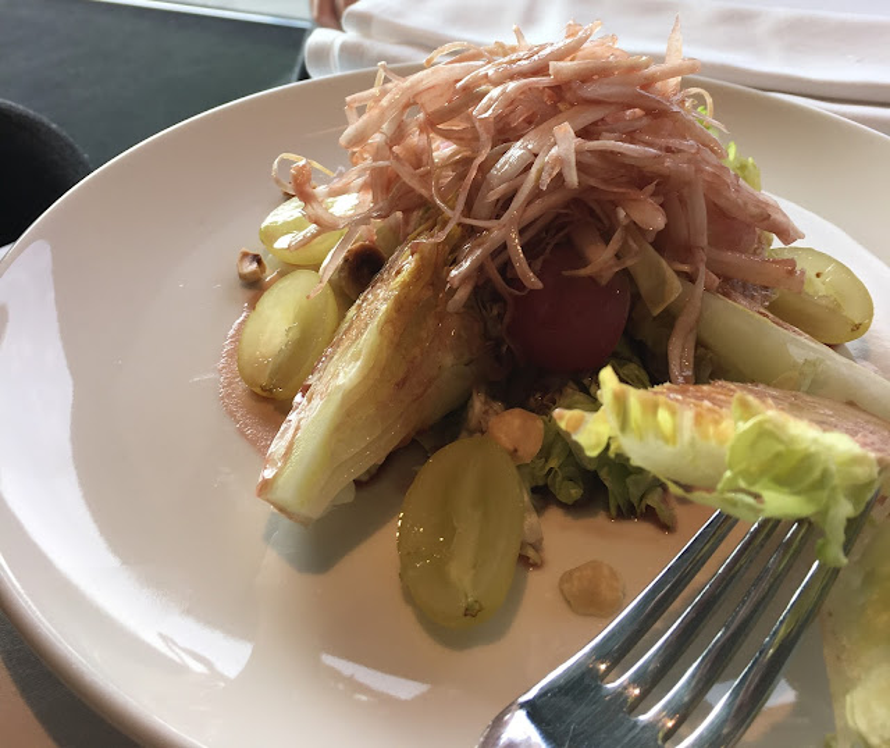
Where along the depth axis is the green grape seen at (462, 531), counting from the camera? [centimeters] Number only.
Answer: 18
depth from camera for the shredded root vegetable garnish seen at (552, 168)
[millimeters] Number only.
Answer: 194
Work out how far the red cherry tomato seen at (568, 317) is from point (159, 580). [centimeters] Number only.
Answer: 8
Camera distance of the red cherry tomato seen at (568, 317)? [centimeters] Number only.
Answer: 20
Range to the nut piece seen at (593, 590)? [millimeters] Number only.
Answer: 177
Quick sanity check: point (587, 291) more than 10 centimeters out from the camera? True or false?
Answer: true
